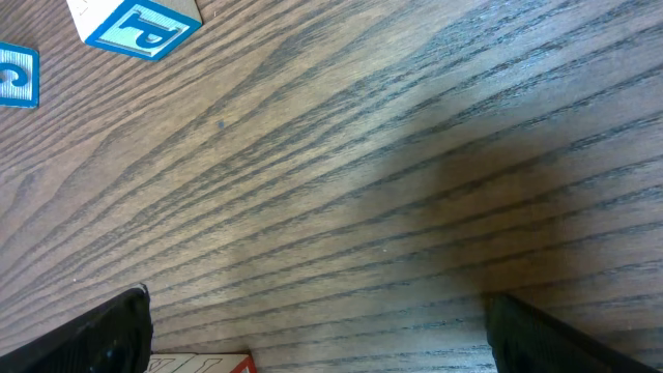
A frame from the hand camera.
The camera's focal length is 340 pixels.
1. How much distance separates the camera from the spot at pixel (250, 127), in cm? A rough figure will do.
The depth is 13 centimetres.
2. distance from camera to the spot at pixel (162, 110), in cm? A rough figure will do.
Around 14 centimetres.
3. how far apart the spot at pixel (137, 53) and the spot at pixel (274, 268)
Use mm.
Around 99 millimetres.
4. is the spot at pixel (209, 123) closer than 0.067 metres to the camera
no
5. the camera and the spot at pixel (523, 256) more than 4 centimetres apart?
yes
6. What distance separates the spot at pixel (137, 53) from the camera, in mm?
About 129 millimetres from the camera.
